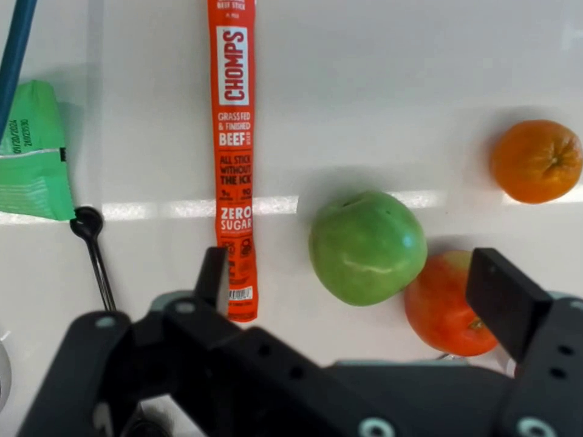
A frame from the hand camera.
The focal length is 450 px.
Can you tell how far the single black ladle @ <98, 261> is from the camera?
The single black ladle @ <98, 261> sits about 30.1 cm away.
Can you tell how far the green packet @ <34, 182> is from the camera?
The green packet @ <34, 182> sits about 26.6 cm away.
Can you tell how far the surface at <454, 159> is from the camera?
The surface at <454, 159> sits about 31.5 cm away.
Can you tell how far the surface at <495, 170> is from the camera?
The surface at <495, 170> sits about 30.4 cm away.
Can you tell how far the surface at <257, 96> is from the camera?
The surface at <257, 96> sits about 28.8 cm away.
Can you tell how far the surface at <345, 376> is from the camera?
The surface at <345, 376> sits about 9.2 cm away.
